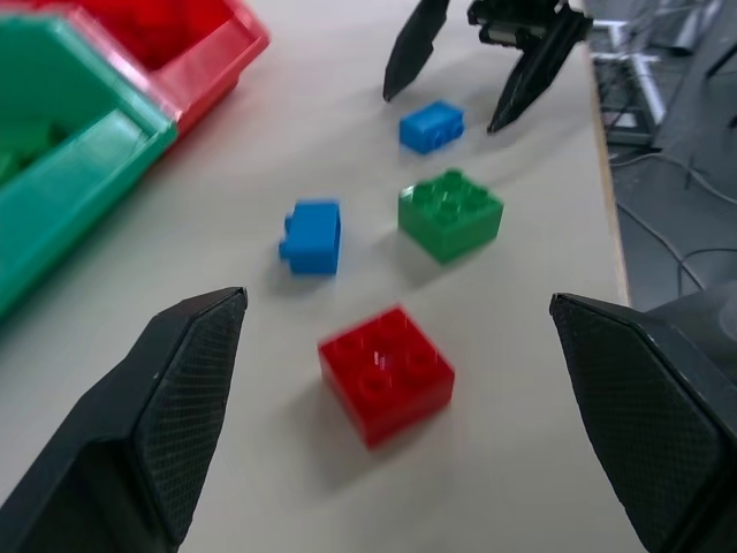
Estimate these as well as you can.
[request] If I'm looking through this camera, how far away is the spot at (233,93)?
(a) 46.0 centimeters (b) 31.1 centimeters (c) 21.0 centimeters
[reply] (b)
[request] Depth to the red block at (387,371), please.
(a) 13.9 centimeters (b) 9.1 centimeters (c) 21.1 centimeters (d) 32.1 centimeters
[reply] (a)
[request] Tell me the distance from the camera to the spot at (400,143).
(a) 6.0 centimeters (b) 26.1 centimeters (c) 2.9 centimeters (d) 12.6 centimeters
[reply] (b)
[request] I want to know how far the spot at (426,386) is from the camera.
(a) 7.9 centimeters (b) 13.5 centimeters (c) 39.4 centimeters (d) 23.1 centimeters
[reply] (b)
